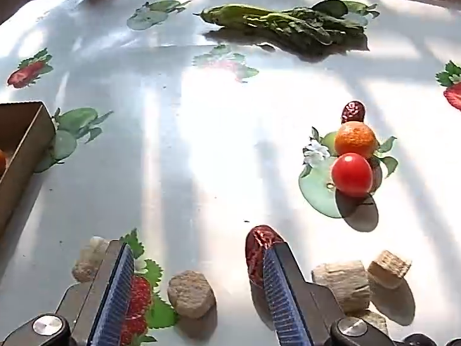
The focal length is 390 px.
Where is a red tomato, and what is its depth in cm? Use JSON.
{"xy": [351, 171], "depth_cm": 25.2}
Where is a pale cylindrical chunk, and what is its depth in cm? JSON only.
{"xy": [189, 291], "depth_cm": 22.2}
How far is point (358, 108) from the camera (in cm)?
30.0
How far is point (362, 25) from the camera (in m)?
0.422
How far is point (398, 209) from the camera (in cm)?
24.9
